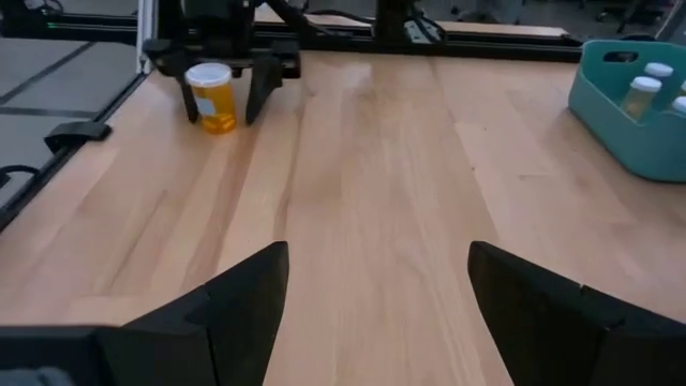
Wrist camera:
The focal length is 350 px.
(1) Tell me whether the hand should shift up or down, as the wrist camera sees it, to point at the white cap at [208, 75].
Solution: up
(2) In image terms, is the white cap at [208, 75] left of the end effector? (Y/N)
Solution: Y
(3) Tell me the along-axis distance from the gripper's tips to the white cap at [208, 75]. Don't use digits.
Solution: eleven inches
